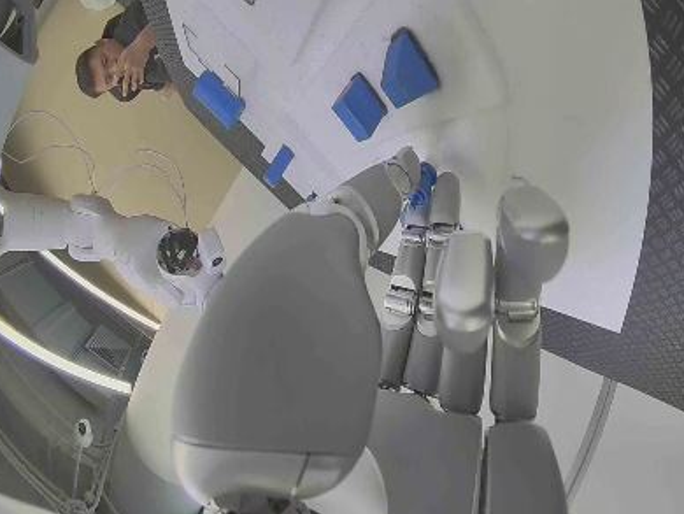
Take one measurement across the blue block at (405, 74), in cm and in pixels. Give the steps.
Actual size ≈ 2.0 cm
Opposite edges: (389, 46), (419, 98)
Size in pixels = √((419 - 389)² + (98 - 46)²) = 60 px
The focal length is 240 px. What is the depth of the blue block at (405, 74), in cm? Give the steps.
Distance = focal length · actual size / size in pixels = 240 · 2.0 / 60 = 8.0 cm
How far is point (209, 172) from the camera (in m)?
1.705
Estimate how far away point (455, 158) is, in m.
0.120
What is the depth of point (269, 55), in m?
0.144
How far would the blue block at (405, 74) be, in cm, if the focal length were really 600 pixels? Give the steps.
Distance = focal length · actual size / size in pixels = 600 · 2.0 / 60 = 20.0 cm
